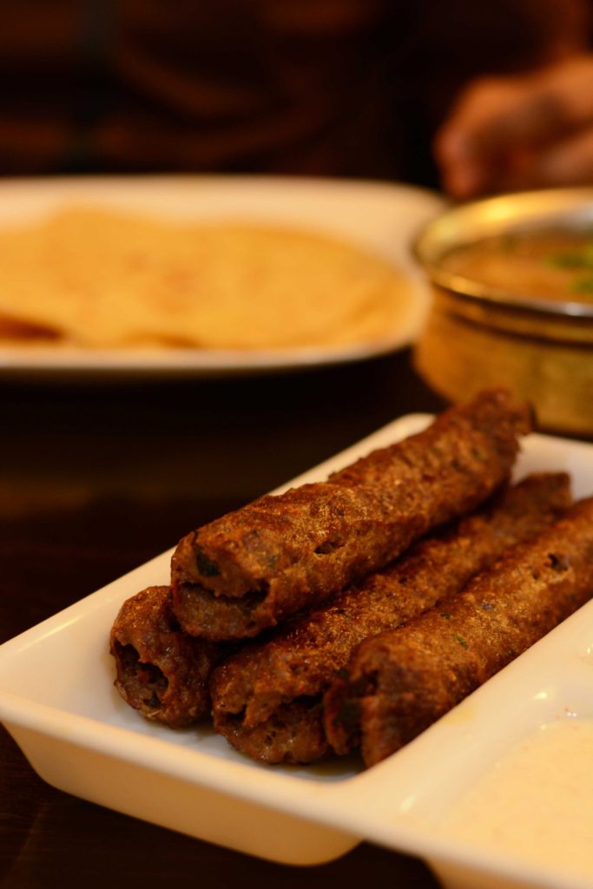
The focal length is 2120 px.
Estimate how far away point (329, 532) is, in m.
0.512
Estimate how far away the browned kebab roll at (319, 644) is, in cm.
49.6
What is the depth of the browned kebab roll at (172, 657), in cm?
50.5
